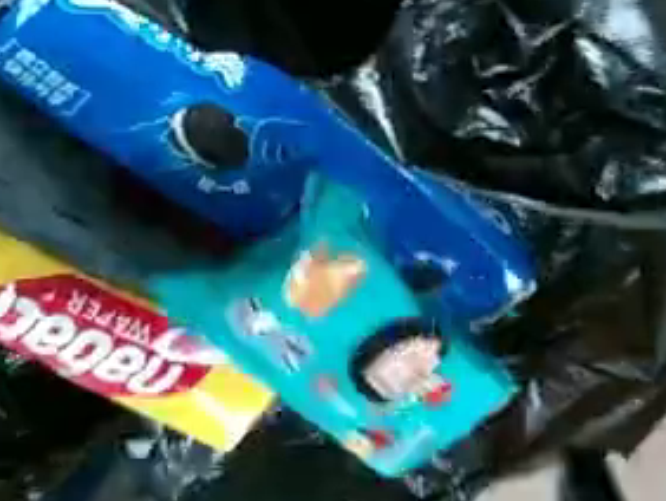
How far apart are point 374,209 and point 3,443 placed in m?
0.183

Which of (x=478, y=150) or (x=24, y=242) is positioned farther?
(x=24, y=242)

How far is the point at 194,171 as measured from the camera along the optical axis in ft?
0.839

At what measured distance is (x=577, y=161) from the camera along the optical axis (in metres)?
0.219

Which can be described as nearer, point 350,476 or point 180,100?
point 180,100

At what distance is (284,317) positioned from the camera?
0.240 meters

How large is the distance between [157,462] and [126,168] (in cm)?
14.3

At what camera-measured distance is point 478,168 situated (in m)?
0.206

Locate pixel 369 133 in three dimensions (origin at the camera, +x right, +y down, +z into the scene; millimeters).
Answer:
(8, -25, 195)

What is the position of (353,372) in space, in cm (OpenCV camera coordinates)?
(0.6, 3.3, 25.7)

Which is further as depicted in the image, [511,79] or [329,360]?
[329,360]

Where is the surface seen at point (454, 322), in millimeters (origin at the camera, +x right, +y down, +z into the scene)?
(39, 22, 292)

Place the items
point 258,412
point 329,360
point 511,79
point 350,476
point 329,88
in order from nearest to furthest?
point 329,88 < point 511,79 < point 329,360 < point 258,412 < point 350,476

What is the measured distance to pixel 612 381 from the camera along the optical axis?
0.342 m

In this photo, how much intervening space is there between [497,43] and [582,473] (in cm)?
10.1

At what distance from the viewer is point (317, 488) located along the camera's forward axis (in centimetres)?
37.7

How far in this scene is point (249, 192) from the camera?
0.262 meters

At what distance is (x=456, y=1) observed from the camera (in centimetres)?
18.7

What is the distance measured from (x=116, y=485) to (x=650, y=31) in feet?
0.460

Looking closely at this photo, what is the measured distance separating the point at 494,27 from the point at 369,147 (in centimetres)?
6.8

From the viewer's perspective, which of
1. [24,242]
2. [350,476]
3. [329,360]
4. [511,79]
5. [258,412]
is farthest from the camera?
[350,476]

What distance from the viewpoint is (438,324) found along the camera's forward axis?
0.879ft

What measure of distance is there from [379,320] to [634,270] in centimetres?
12.3
